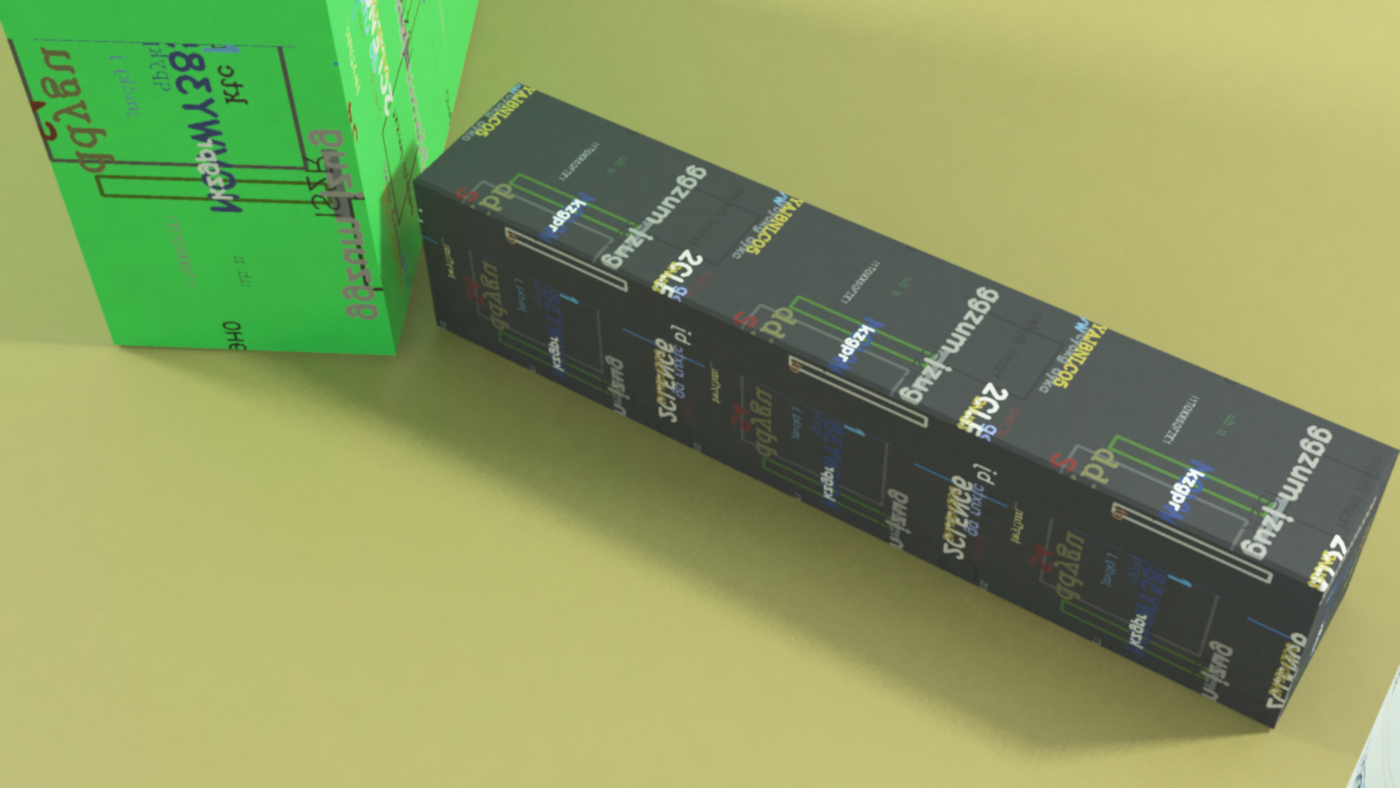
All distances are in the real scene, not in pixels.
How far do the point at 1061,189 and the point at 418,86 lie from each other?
5.95 inches

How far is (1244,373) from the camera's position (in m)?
0.427

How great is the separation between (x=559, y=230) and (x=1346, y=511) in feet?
0.520

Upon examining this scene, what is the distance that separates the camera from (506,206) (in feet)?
1.314

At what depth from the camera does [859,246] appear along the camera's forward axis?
39.1 centimetres

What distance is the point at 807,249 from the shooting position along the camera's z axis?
39.1 cm

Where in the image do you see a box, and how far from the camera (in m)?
[907,396], 0.364 m

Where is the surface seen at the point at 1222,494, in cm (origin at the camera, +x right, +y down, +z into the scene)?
(9.2, 1.8, 34.8)

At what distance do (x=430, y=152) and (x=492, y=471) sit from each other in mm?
90

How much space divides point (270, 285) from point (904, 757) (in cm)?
16.6

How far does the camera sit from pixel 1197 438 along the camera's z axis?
0.356m

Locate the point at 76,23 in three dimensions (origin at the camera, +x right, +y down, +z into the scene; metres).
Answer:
(-0.116, -0.069, 0.370)

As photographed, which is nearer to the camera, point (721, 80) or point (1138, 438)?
point (1138, 438)

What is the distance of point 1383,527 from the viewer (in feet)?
1.307

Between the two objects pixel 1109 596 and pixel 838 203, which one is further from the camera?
pixel 838 203

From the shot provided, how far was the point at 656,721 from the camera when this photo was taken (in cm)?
37.1

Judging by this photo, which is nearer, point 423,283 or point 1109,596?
point 1109,596

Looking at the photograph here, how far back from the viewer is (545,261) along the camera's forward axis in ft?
1.311
